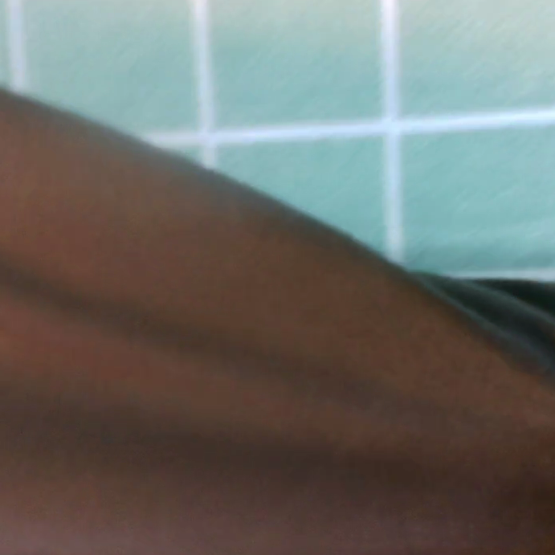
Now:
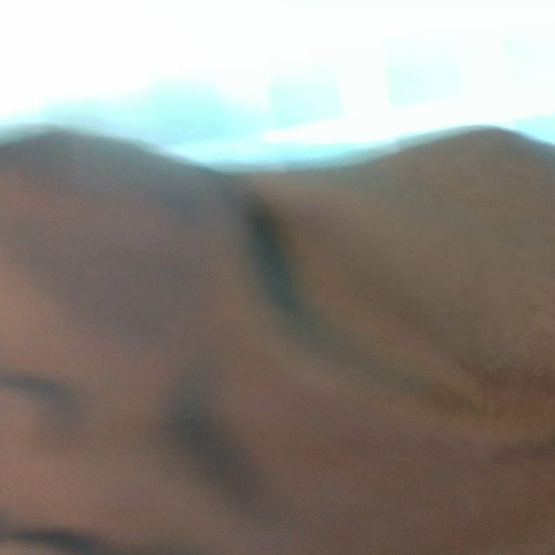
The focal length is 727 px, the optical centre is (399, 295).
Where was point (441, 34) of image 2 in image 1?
out of view
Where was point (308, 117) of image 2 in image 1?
out of view
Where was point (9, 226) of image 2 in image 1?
out of view
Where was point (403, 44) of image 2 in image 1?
out of view
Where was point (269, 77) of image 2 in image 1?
out of view
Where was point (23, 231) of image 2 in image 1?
out of view
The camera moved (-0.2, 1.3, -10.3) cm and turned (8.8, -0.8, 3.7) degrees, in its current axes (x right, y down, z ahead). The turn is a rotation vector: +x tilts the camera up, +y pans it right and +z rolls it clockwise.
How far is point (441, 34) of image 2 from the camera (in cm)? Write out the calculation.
In image 1: out of view, so can't triangulate
Estimated depth ≈ 28.2 cm
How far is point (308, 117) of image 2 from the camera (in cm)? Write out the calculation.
In image 1: out of view, so can't triangulate
Estimated depth ≈ 28.6 cm
